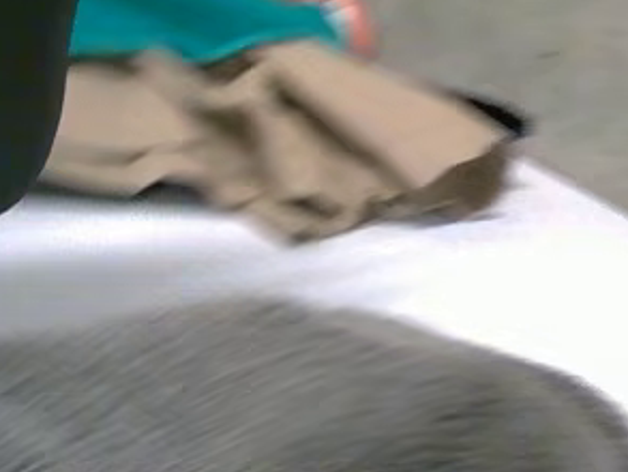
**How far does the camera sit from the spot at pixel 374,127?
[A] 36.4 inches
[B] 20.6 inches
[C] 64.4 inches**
B

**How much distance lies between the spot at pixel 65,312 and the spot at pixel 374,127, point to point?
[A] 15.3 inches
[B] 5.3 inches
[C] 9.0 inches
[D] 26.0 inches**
C

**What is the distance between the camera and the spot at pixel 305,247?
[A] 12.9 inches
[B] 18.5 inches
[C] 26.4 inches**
B

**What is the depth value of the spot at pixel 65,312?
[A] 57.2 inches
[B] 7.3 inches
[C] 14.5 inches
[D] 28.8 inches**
C

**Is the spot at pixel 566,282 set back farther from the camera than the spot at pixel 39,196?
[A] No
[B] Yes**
B

